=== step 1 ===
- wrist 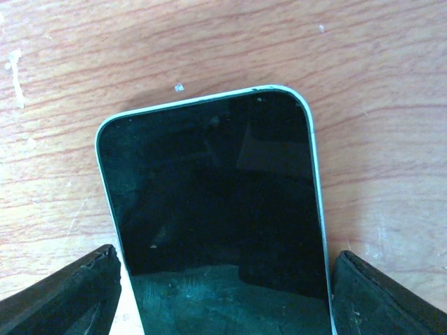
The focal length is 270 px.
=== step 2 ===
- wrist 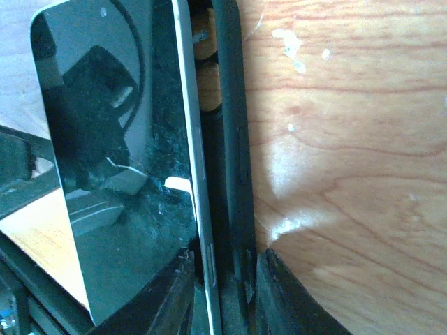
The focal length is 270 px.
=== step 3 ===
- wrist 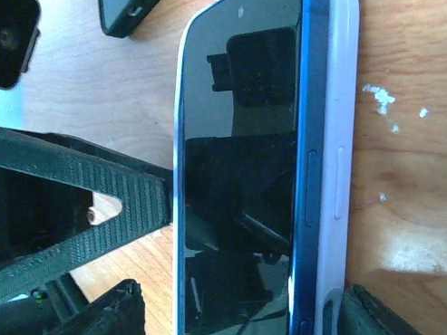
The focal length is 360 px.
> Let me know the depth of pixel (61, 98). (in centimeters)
Depth: 33.4 cm.
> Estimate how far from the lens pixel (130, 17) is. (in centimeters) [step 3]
It's about 18.6 cm away.
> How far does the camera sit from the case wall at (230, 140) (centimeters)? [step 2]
I'd say 8.5 cm.
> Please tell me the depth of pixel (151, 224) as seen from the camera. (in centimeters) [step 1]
Pixel (151, 224) sits about 9.3 cm away.
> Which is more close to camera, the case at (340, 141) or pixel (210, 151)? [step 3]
Pretty sure it's the case at (340, 141).
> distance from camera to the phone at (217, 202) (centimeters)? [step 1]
The phone at (217, 202) sits about 8.9 cm away.
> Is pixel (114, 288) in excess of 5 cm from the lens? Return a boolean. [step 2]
true
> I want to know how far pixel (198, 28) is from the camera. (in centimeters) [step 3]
Maybe 12.5 cm.
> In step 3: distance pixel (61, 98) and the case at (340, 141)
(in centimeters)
Just about 31.1 cm.
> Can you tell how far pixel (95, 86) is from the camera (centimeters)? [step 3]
About 25.7 cm.
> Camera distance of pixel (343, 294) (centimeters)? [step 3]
Around 9.1 cm.
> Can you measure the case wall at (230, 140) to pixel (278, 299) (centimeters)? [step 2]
4.6 cm or so.
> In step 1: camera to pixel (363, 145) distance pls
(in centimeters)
About 8.7 cm.
